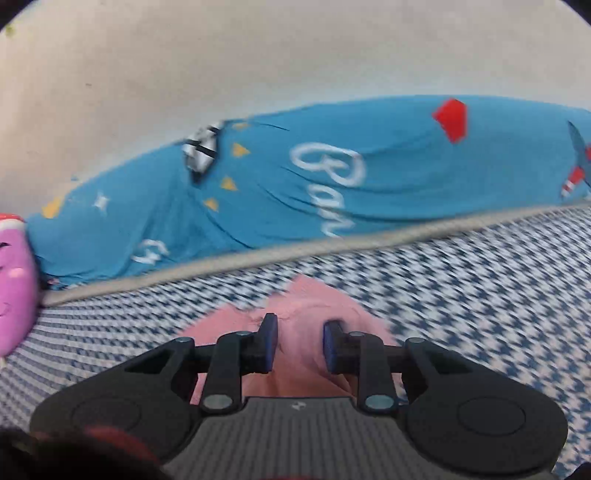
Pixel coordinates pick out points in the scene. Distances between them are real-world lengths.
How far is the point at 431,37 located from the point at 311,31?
179 millimetres

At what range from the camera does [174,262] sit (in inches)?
14.38

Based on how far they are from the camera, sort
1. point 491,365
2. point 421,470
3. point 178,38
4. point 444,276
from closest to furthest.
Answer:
point 421,470 → point 491,365 → point 444,276 → point 178,38

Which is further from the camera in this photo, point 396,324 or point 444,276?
point 444,276

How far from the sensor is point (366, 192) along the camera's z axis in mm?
313

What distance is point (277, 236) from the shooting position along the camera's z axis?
0.341 metres

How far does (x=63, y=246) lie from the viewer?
38.1 centimetres

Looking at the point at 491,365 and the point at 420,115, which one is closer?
the point at 491,365

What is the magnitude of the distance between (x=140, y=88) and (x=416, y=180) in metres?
0.430

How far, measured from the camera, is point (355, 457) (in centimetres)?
3.9

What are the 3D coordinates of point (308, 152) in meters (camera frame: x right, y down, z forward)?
(0.013, -0.120, 0.302)

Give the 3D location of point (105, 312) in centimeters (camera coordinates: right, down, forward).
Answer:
(-28.7, 8.4, 33.1)

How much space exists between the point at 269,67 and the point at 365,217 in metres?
0.250

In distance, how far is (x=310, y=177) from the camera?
311mm

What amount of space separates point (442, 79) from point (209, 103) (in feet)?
1.153

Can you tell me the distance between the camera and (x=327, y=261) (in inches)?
12.36

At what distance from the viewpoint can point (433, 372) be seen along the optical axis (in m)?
0.063

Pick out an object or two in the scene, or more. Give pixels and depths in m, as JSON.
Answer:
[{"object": "plain wall", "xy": [259, 55], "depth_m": 0.307}]
